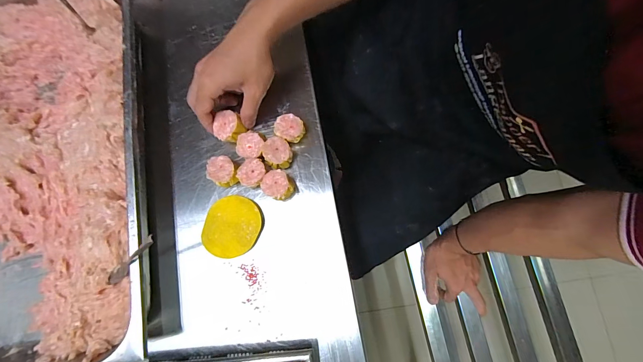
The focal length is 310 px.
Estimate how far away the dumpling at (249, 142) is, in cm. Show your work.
Opposite edges: (236, 143), (263, 143)
Actual size ≈ 3.8 cm
Size in the image = 263 - 236 = 27 px
Depth = focal length * actual size / size in the image = 310 * 3.8 / 27 = 43.6 cm
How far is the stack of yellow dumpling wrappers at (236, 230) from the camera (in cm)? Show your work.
Opposite edges: (233, 194), (233, 258)
Actual size ≈ 8.5 cm
Size in the image = 258 - 194 = 64 px
Depth = focal length * actual size / size in the image = 310 * 8.5 / 64 = 41.2 cm
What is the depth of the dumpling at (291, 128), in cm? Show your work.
Opposite edges: (273, 128), (305, 128)
Actual size ≈ 4.4 cm
Size in the image = 305 - 273 = 32 px
Depth = focal length * actual size / size in the image = 310 * 4.4 / 32 = 42.6 cm
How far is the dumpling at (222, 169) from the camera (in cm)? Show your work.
Opposite edges: (205, 172), (236, 172)
Actual size ≈ 4.1 cm
Size in the image = 236 - 205 = 31 px
Depth = focal length * actual size / size in the image = 310 * 4.1 / 31 = 41.0 cm
